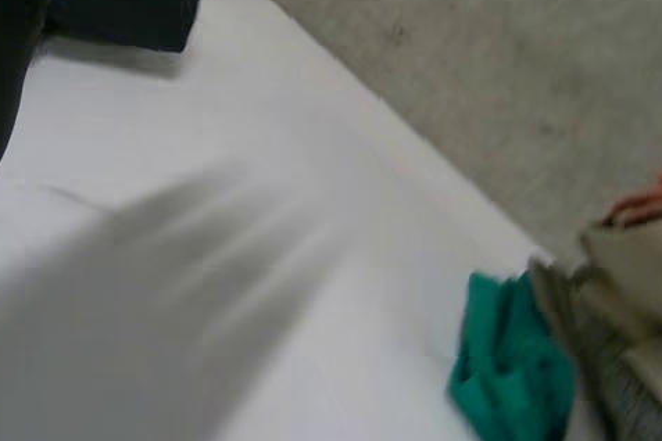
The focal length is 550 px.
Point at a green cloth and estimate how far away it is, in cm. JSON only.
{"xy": [511, 384], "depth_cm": 27.4}
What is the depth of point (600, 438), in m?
0.25
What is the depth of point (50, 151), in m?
0.24
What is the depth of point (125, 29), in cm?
32.4
